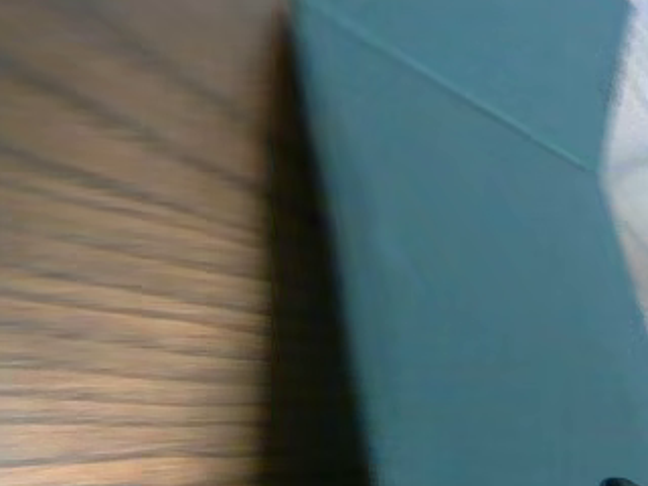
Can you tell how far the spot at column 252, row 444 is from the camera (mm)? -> The spot at column 252, row 444 sits about 164 mm away.
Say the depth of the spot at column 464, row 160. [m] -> Roughly 0.211 m from the viewpoint.
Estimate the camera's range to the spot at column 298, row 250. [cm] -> About 16.7 cm from the camera.
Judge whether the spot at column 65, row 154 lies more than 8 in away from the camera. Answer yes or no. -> No
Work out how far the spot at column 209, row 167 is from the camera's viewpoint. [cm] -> Close to 14.4 cm.
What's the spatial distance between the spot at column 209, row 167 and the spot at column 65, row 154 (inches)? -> Straight line: 1.3 in.
